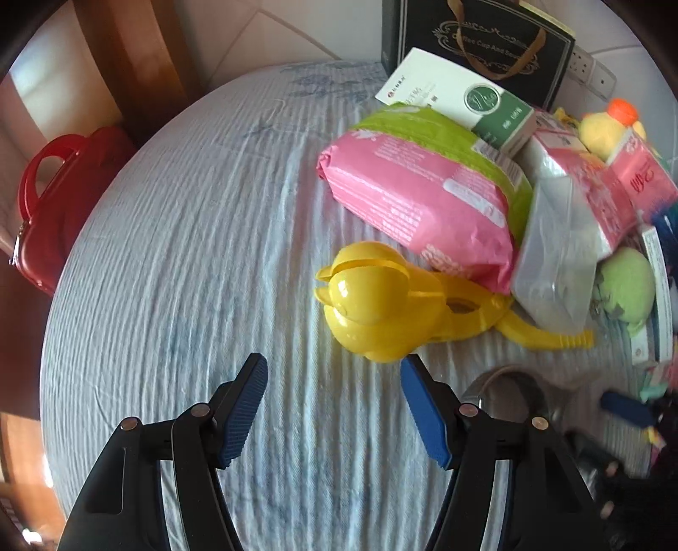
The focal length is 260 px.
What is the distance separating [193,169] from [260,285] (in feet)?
0.513

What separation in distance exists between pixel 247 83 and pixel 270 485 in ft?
1.579

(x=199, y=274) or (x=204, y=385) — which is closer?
(x=204, y=385)

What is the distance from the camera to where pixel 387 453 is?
0.365 feet

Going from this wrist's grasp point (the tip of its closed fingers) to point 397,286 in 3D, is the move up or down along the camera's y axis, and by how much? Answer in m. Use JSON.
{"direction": "up", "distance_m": 0.036}

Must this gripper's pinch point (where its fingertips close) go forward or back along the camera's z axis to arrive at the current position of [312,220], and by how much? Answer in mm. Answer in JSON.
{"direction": "forward", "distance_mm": 39}

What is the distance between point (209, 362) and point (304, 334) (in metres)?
0.059

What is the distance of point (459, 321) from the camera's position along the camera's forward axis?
4.73 inches

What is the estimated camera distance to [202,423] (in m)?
0.062

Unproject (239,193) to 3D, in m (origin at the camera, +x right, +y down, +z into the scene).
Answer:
(-0.075, -0.076, 0.187)

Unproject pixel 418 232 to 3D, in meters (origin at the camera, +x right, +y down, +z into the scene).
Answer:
(0.047, -0.031, 0.138)

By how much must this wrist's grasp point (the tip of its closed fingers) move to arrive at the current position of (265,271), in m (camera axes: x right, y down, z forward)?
(-0.042, -0.046, 0.026)

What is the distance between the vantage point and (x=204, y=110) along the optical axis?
0.884ft

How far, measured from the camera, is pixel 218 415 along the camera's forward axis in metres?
0.067

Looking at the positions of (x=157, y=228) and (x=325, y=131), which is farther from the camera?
(x=325, y=131)

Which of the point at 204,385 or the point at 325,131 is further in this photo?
the point at 325,131

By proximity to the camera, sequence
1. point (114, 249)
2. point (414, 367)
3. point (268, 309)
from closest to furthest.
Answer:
1. point (414, 367)
2. point (268, 309)
3. point (114, 249)

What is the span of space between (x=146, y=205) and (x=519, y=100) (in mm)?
334

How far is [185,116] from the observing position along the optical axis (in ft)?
0.888

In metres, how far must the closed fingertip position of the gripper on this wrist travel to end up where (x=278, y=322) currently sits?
0.037

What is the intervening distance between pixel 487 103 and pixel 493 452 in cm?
22.1

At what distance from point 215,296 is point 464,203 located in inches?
6.08

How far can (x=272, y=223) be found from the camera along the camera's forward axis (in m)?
0.172

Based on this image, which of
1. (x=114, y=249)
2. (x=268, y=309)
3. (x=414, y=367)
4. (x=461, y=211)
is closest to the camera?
(x=414, y=367)

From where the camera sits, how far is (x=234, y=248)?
165 mm

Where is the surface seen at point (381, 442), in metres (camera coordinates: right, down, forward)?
(0.024, 0.077, 0.114)

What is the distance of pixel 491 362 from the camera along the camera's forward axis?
0.126 meters
